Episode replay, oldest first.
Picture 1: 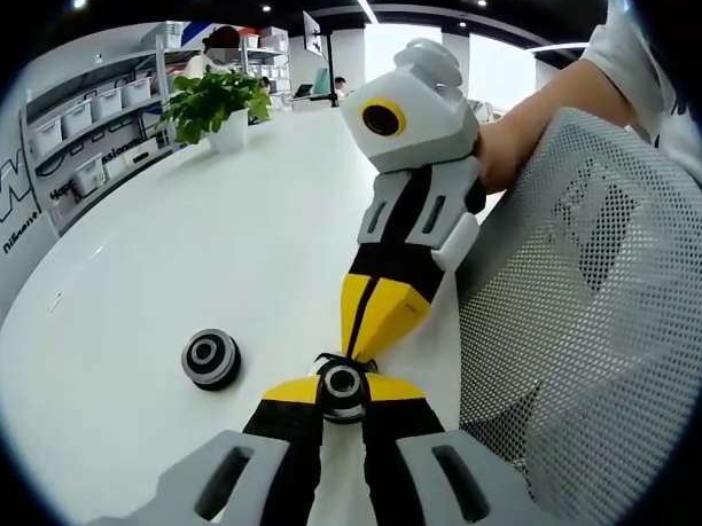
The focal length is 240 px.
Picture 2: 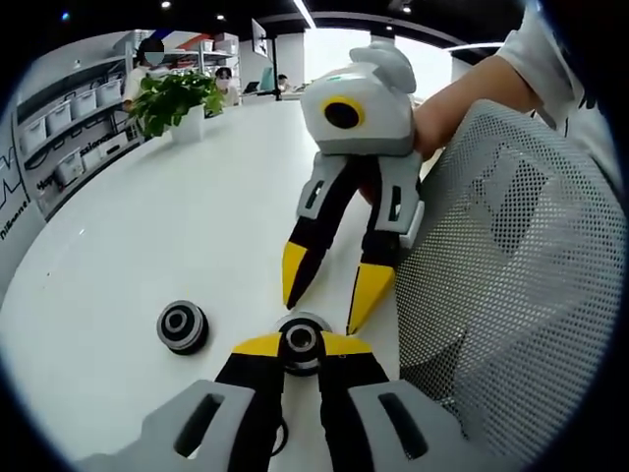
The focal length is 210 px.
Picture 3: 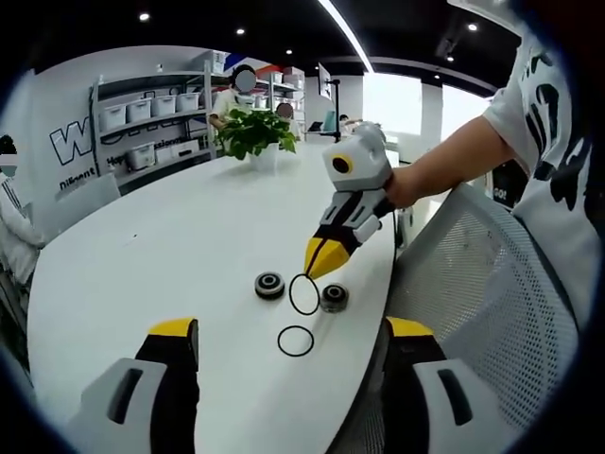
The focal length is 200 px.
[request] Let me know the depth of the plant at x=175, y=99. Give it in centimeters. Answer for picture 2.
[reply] 46.3
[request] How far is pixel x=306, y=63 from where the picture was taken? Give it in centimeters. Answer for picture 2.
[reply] 379.7
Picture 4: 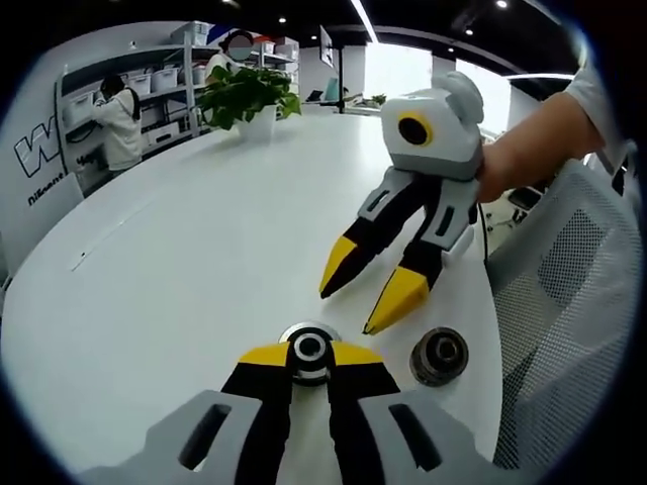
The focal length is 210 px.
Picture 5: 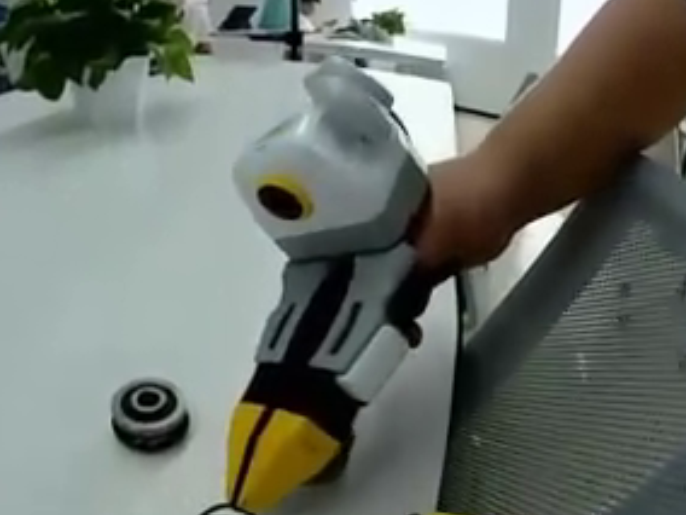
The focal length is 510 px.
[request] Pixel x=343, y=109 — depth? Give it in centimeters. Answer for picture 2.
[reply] 11.2
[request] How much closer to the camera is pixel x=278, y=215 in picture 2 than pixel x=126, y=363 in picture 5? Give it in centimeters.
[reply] 5.6
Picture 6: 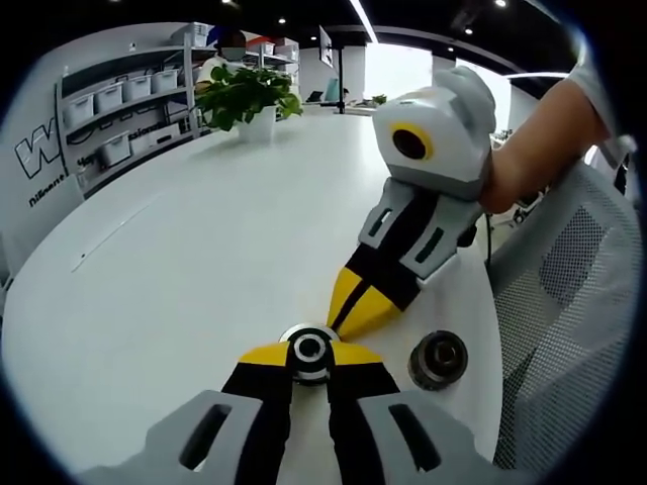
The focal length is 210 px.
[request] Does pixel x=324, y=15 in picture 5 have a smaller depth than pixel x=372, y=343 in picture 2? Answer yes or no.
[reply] no
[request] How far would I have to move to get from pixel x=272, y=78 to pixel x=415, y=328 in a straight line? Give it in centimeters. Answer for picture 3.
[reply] 408.8
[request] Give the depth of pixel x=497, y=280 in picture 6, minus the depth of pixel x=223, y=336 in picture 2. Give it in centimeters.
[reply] 4.9
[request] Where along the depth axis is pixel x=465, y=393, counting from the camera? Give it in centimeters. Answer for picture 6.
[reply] 10.0
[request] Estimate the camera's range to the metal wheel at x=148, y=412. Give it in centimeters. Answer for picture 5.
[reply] 24.5
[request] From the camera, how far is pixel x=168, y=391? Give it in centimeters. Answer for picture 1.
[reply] 12.2
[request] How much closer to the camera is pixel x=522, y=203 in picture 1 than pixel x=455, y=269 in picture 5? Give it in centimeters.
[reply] 11.1
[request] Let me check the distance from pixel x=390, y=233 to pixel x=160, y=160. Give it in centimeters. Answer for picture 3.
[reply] 258.4
